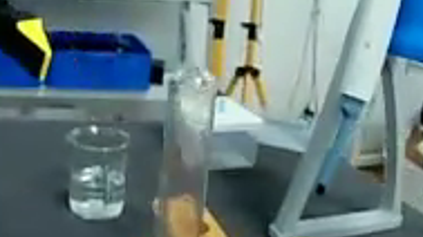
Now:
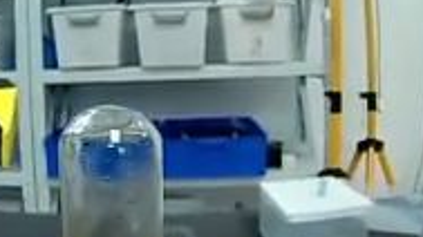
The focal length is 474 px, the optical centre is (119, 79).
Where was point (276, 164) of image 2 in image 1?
[157, 80]
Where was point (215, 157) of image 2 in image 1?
[102, 70]
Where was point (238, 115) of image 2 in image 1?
[122, 32]
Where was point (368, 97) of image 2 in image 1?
[249, 27]
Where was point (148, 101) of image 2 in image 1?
[36, 13]
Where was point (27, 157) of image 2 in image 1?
out of view
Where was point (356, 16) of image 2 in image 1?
out of view
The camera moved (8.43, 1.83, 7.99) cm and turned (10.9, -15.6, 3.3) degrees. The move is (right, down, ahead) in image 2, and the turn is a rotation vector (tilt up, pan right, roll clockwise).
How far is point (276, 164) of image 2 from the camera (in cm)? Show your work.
Same point in image 1: (157, 80)
Lens distortion: too large to triangulate
Estimated depth ≈ 181.2 cm
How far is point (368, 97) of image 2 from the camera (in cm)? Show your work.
Same point in image 1: (249, 27)
Lens distortion: too large to triangulate
Estimated depth ≈ 174.7 cm
